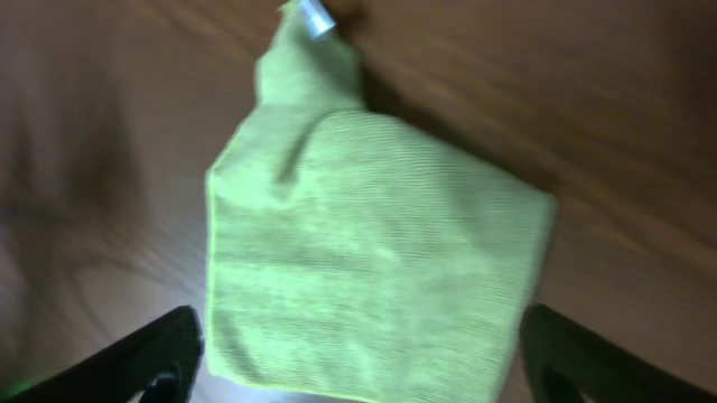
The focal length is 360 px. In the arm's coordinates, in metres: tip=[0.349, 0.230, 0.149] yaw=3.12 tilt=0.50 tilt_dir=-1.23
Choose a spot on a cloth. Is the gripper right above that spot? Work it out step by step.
Cloth: pixel (379, 234)
Spot straight below the gripper: (395, 265)
Gap right in the picture ≈ -0.010 m
Gap up in the picture ≈ 0.018 m
Picture right, in the arm's axes = (cos(yaw), sin(yaw)) = (cos(3.12), sin(3.12)) = (-1.000, 0.022)
Picture up, in the arm's axes = (-sin(yaw), cos(yaw)) = (-0.022, -1.000)
Move = gap right * picture right + gap up * picture up = -0.010 * (-1.000, 0.022) + 0.018 * (-0.022, -1.000) = (0.010, -0.018) m
New position = tip + move = (0.349, 0.230) + (0.010, -0.018) = (0.359, 0.212) m
Distance to move = sqrt(0.010^2 + (-0.018)^2) = 0.021 m
Lined up (within 0.02 m)? 0.021 >= 0.02, so no
